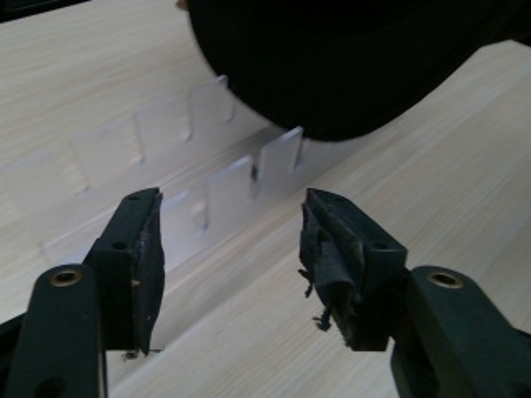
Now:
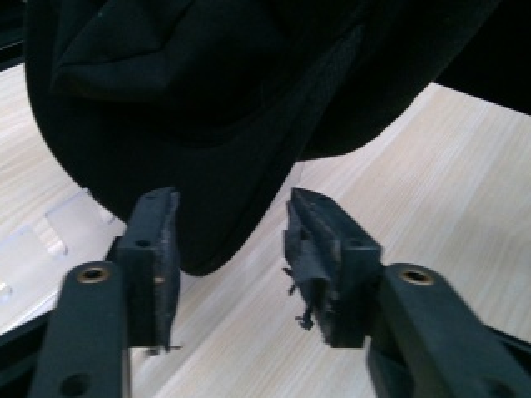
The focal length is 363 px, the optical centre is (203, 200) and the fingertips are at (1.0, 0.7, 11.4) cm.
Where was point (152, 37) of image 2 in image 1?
out of view
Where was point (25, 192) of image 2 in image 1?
[136, 96]
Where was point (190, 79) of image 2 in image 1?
out of view
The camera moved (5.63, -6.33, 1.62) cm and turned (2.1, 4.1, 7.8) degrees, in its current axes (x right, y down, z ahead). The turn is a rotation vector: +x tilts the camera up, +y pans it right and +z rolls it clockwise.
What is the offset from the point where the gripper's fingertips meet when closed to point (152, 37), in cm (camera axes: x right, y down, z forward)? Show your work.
Match in image 1: out of view, so can't triangulate
Depth ~ 15.1 cm
Right of the camera = (x - centre x) * depth / focal length = (152 - 203) * 15.1 / 363 = -2.1 cm
Down from the camera = (y - centre y) * depth / focal length = (37 - 200) * 15.1 / 363 = -6.8 cm
From the fingertips = (right, down, depth) - fingertips = (-2.1, -6.8, 15.1) - (1.0, 0.7, 11.4) = (-3.1, -7.5, 3.7) cm
Would closing now pinch that exact spot? no
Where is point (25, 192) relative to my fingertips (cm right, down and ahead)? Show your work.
Match in image 1: (136, 96)
Lens distortion: small
With the camera's turn undone = (136, 96) rotated by (-2.1, -4.1, -7.8) degrees = (97, 120)
Shift in x = 97 - 25 = 72 px
Pixels from centre = 97 - 203 = -106 px
Depth = (focal length * move right - pixels from centre * move ahead) / shift = (363 * 5.63 - (-106) * 1.62) / 72 = (2043.69 - (-171.72)) / 72 = 2215.41 / 72 = 30.8 cm
Right of the camera = (x - centre x) * depth / focal length = (25 - 203) * 30.8 / 363 = -15.1 cm
Down from the camera = (y - centre y) * depth / focal length = (192 - 200) * 30.8 / 363 = -0.7 cm
From the fingertips = (right, down, depth) - fingertips = (-15.1, -0.7, 30.8) - (1.0, 0.7, 11.4) = (-16.1, -1.4, 19.4) cm
Would closing now pinch that exact spot? no
